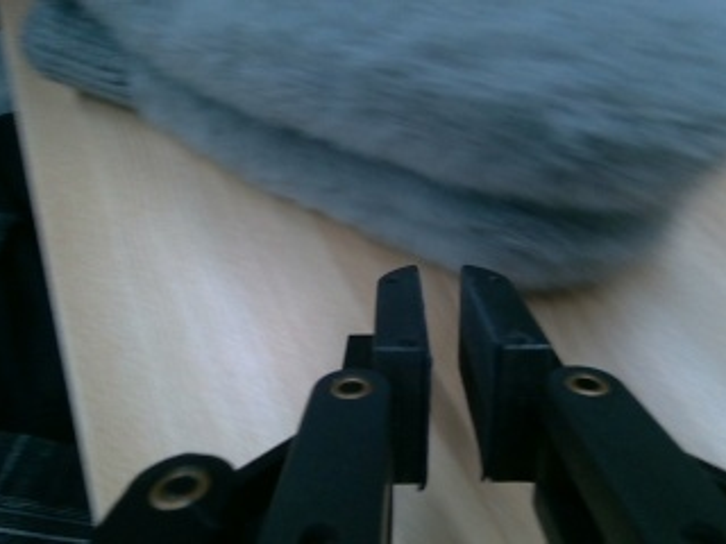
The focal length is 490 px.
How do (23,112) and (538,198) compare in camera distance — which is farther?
(23,112)

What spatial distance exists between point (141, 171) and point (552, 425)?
0.535 feet

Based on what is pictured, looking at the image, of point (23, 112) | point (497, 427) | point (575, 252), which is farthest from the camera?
point (23, 112)

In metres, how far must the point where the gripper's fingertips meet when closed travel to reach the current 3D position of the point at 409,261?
0.02

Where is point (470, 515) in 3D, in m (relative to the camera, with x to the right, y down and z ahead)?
(0.024, 0.054, 0.108)

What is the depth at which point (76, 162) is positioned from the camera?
18.6cm

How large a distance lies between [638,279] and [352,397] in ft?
0.32

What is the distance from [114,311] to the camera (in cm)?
15.2

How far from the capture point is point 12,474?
0.20 metres

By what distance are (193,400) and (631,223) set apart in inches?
4.76

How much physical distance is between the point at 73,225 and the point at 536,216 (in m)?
0.15

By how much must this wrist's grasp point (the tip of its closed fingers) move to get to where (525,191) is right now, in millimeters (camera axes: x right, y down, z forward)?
(21, -25, 1)

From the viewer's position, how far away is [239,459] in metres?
0.12

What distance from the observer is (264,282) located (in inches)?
5.76

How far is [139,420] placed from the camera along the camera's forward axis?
13.4cm

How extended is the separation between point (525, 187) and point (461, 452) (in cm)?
6.4

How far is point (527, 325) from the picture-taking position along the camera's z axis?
0.248 ft

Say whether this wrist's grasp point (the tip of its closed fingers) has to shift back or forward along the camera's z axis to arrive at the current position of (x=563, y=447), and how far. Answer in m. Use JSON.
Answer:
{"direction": "back", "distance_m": 0.053}

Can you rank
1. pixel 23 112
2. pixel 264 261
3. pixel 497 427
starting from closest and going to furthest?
pixel 497 427
pixel 264 261
pixel 23 112

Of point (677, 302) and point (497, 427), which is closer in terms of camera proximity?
point (497, 427)

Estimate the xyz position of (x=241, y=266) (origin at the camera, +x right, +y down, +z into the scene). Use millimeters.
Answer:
(-36, -2, 150)

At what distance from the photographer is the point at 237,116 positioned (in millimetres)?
149

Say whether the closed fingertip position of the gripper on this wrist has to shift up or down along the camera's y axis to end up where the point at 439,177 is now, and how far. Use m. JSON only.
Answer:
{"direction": "up", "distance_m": 0.027}

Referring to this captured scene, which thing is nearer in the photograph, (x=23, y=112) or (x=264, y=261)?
(x=264, y=261)

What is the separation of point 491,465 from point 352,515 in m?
0.03

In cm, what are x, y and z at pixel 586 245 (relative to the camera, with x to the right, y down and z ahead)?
(5.5, -0.6, 11.8)

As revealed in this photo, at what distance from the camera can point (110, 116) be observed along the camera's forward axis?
19.5 centimetres
